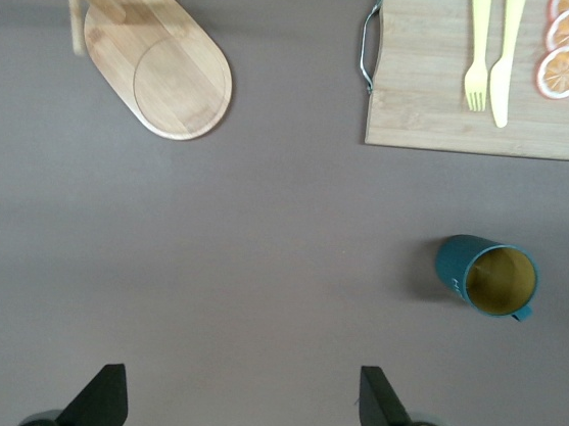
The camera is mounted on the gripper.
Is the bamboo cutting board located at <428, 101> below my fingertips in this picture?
no
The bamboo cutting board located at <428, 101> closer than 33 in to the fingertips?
yes
